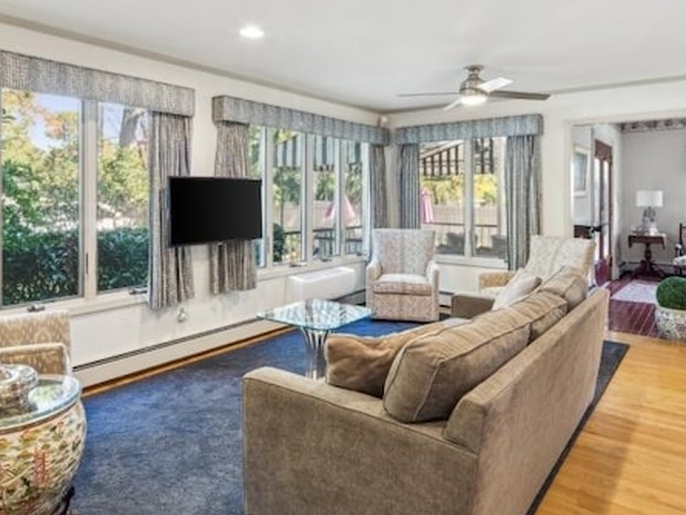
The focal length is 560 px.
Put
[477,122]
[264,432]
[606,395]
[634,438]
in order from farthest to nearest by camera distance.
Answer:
1. [477,122]
2. [606,395]
3. [634,438]
4. [264,432]

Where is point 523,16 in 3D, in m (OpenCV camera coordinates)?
(1.09, -1.46, 3.52)

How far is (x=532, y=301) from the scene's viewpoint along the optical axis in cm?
249

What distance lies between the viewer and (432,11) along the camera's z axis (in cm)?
343

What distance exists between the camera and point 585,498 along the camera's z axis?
2.50m

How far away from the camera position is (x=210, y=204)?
4584mm

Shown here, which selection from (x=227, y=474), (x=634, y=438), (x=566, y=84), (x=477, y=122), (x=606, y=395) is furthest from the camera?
(x=477, y=122)

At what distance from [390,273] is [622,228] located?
552cm

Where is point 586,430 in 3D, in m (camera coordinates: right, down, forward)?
(1.40, 1.01, 3.26)

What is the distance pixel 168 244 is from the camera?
4.33 m

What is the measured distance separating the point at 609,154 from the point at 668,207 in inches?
57.9

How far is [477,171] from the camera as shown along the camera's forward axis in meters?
6.79

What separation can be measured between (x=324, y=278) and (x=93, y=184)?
2739 millimetres

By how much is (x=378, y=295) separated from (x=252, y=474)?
4.00 m

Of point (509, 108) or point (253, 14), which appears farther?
point (509, 108)

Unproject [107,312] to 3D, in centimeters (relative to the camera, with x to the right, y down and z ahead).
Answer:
(-176, 41, 404)

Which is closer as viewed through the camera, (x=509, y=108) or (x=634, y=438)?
(x=634, y=438)

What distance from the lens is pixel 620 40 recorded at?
4.10 metres

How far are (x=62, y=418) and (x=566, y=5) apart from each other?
338 centimetres

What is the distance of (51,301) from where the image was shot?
3.78 meters

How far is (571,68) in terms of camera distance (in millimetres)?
4888

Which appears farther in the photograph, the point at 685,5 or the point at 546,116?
the point at 546,116

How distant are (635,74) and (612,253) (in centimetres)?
476
